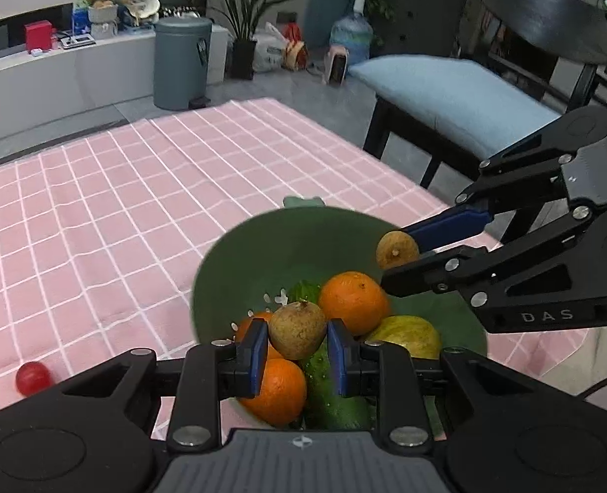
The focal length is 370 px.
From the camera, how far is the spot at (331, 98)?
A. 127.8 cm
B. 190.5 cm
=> B
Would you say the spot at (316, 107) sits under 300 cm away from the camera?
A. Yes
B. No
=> A
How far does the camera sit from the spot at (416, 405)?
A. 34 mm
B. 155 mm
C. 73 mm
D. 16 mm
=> C
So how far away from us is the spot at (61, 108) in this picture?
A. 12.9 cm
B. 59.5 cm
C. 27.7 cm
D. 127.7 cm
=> D
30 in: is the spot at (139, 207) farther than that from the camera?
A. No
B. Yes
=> A
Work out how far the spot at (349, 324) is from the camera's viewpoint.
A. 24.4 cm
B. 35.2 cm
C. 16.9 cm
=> A
